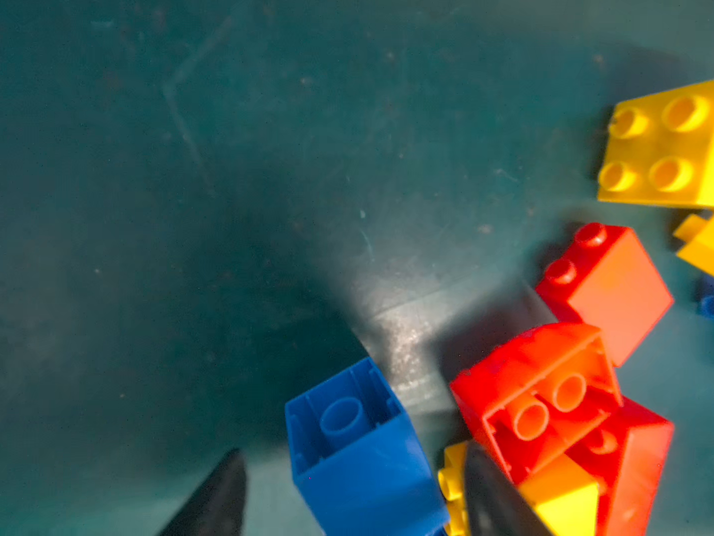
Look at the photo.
Question: Which direction, left or right, would the small red lego near <604, 288> need to go to end up on the other side of the small blue plastic brick near <364, 478> as seen by the camera?
Answer: left

Question: In a horizontally flipped copy of this photo, which side would the small red lego near <604, 288> be on compared with the small blue plastic brick near <364, 478>, right or left?
Answer: left

